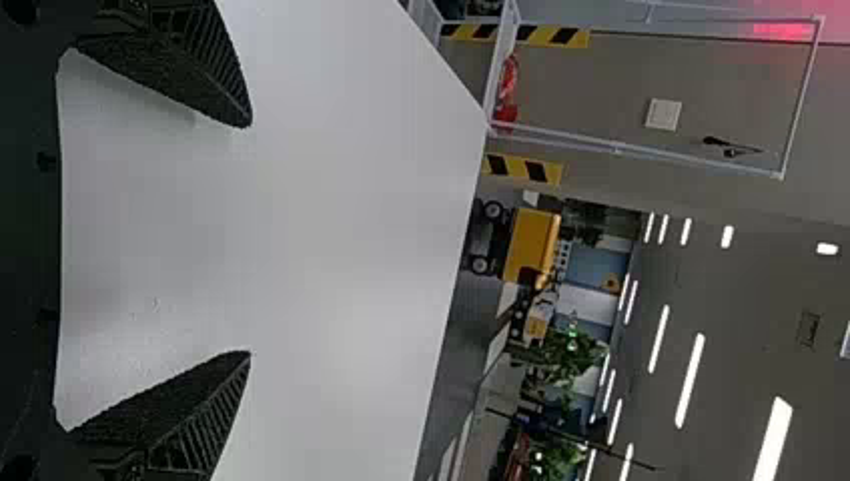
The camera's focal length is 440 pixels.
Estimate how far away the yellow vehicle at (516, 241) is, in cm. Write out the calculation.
Actual size ≈ 70.1 cm
Edges: (508, 281), (524, 208)
Size in the image = √((524 - 508)² + (281 - 208)²) = 75 px
Distance = focal length × actual size / size in the image = 440 × 70.1 / 75 = 411.3 cm
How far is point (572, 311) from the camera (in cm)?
1174.9
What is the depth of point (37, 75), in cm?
9.4
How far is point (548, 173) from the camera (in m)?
2.050
